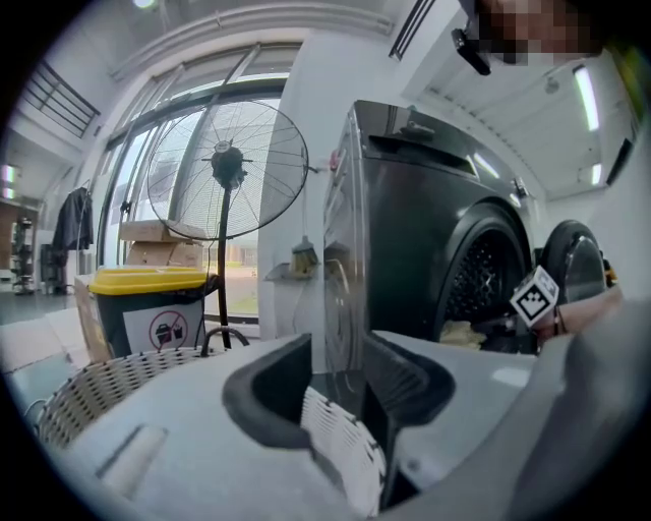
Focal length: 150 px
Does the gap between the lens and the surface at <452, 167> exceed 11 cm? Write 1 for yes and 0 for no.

1

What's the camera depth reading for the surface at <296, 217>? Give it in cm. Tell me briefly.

I'd estimate 87.8 cm.

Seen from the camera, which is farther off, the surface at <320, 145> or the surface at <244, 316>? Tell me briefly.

The surface at <244, 316> is the farther one.

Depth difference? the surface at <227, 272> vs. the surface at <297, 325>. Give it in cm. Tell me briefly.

by 50.0 cm

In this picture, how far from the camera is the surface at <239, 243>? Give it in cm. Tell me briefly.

It's about 118.5 cm away.

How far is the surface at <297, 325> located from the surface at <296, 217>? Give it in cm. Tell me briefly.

Around 59.3 cm, point to point.

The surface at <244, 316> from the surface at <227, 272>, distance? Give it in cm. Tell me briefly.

About 40.6 cm, straight-line.

